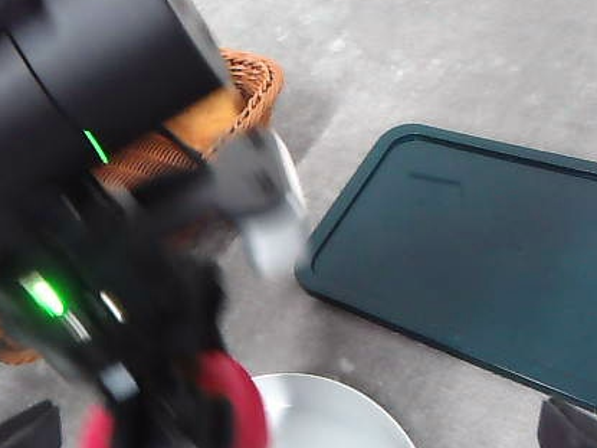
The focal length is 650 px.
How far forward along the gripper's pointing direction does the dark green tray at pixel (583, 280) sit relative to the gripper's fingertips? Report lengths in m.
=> 0.248 m.
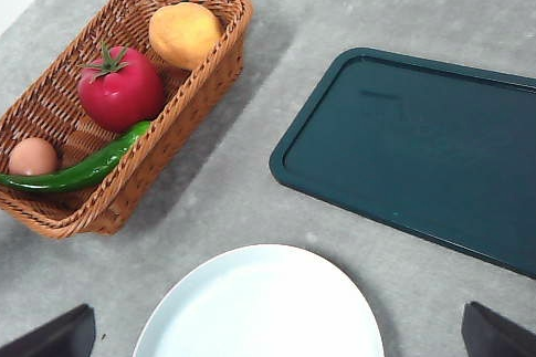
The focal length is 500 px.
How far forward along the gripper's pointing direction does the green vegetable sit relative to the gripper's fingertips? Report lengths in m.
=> 0.337 m.
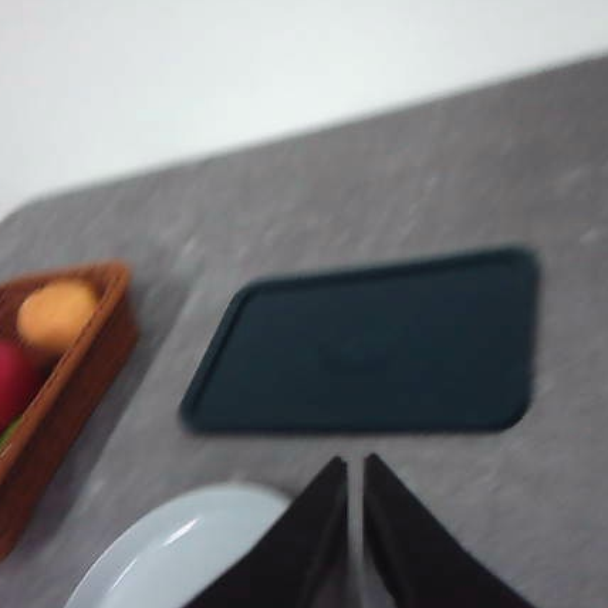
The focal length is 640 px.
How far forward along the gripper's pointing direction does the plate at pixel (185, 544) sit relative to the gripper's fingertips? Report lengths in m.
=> 0.224 m.
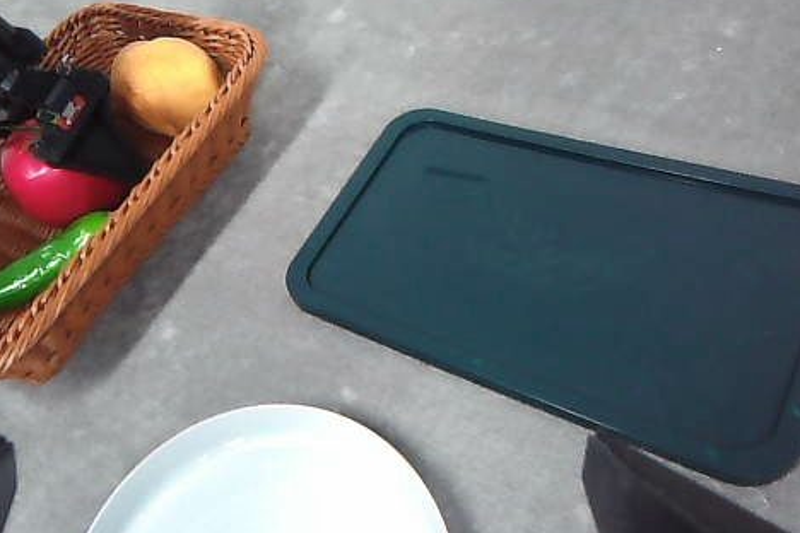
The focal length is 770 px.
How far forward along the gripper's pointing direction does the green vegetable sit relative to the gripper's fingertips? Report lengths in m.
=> 0.331 m.
